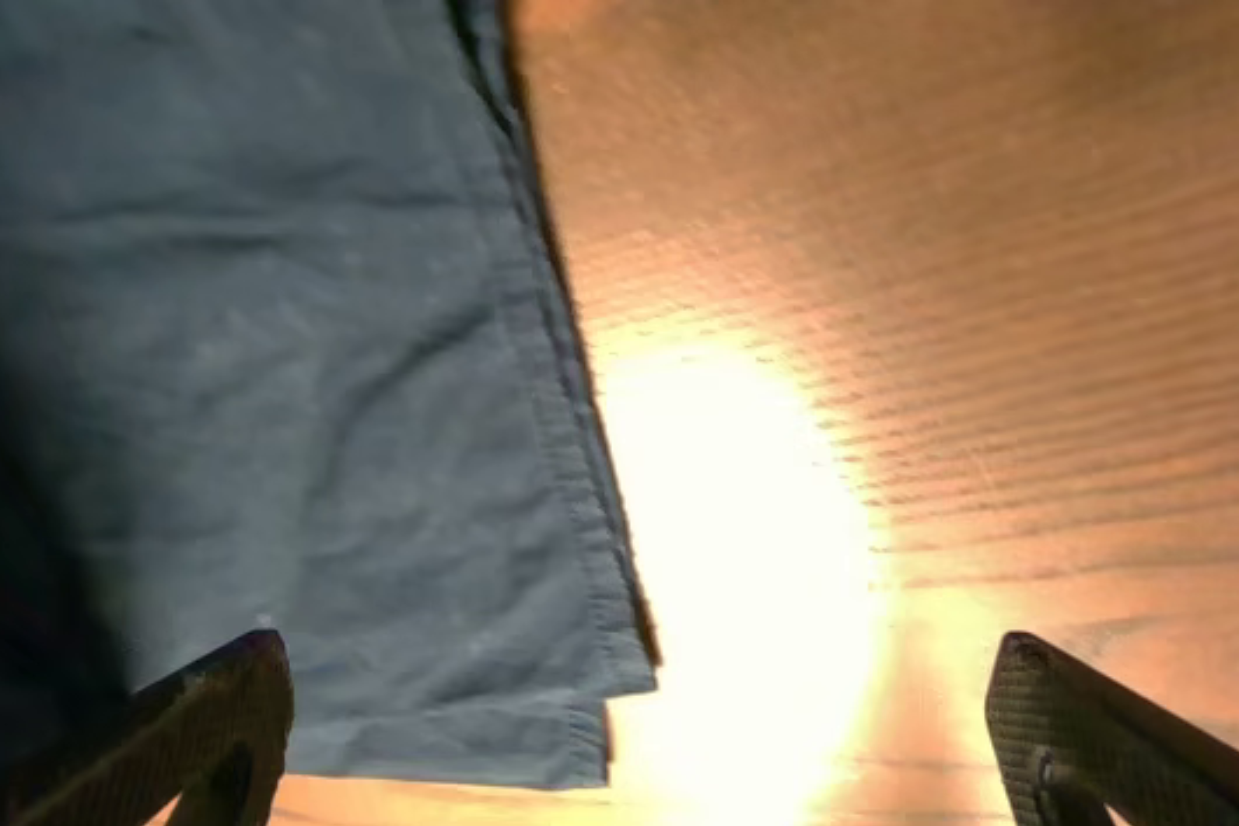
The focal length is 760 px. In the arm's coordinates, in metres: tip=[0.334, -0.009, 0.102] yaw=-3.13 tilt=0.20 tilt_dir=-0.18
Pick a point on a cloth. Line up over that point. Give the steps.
Cloth: at (241, 346)
Where the gripper would land: (726, 384)
Offset right in the image ≈ -0.146 m
Offset up in the image ≈ 0.001 m
Image right, in the arm's axes = (cos(yaw), sin(yaw)) = (cos(-3.13), sin(-3.13)) = (-1.000, -0.012)
Image up, in the arm's axes = (-sin(yaw), cos(yaw)) = (0.012, -1.000)
Move = offset right * image right + offset up * image up = -0.146 * (-1.000, -0.012) + 0.001 * (0.012, -1.000) = (0.146, 0.001) m
Target = tip + move = (0.334, -0.009) + (0.146, 0.001) = (0.480, -0.008) m
Length of the move = sqrt(0.146^2 + 0.001^2) = 0.146 m
Already lined up (within 0.02 m)? 0.146 >= 0.02, so no
